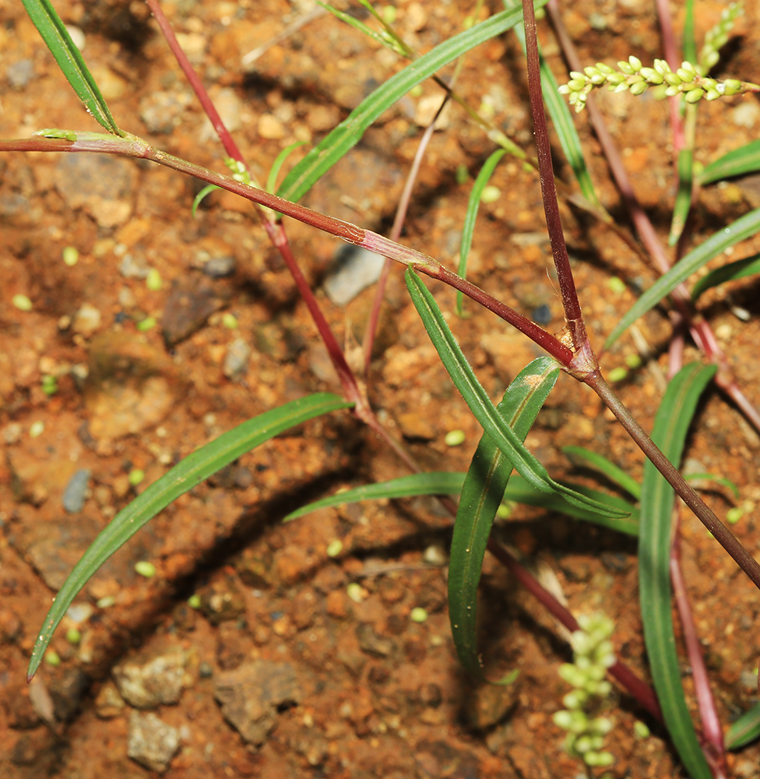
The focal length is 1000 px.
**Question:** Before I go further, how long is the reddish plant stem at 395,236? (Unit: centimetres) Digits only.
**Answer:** 4.2

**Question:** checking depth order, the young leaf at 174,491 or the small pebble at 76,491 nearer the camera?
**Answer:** young leaf

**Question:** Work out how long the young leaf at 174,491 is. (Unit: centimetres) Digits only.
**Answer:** 5.3

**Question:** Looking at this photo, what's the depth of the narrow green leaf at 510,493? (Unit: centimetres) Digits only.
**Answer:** 14.1

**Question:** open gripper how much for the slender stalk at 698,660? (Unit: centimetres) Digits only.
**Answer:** 0.2

